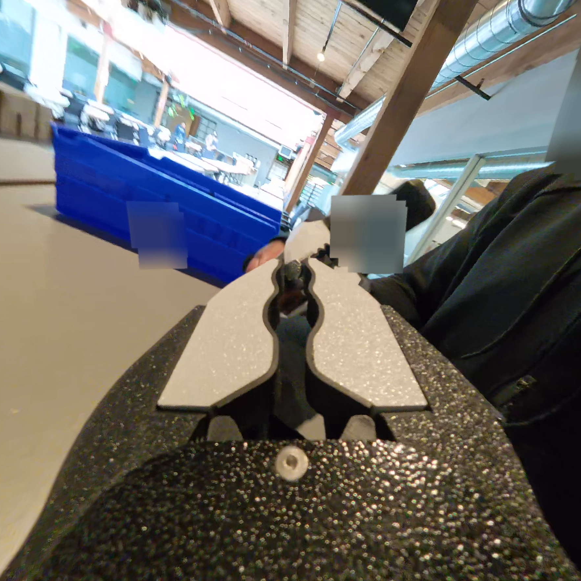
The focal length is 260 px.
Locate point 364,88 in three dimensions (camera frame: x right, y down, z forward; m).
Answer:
(1.299, -3.525, 4.507)

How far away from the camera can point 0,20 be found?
4269mm

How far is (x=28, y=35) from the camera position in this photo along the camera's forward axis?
4.51 metres

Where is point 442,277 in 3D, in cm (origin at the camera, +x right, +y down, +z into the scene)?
(22.9, -2.0, 39.5)

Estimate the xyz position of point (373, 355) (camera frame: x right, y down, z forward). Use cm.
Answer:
(2.5, 1.9, 7.8)

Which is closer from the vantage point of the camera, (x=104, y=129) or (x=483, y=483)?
(x=483, y=483)

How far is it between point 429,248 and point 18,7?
299.77 inches

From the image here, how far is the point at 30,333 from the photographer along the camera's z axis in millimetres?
182

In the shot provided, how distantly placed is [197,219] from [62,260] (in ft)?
0.47

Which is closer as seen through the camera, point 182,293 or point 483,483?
point 483,483

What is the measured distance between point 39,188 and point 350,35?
475.2cm

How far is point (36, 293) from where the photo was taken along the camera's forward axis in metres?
0.21

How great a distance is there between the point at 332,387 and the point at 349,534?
0.03 m

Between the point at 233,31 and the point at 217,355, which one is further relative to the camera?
the point at 233,31

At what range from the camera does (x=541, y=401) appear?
202mm

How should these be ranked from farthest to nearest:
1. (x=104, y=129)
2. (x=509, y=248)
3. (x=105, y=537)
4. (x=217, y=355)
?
(x=104, y=129) > (x=509, y=248) > (x=217, y=355) > (x=105, y=537)

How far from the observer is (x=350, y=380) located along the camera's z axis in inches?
2.76

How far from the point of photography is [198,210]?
1.093 ft

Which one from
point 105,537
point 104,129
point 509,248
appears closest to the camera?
point 105,537

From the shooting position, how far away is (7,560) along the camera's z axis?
0.10 meters

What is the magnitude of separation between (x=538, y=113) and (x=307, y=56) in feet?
13.31

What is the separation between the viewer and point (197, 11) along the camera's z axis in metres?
4.32

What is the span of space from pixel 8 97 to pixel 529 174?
9.448 feet
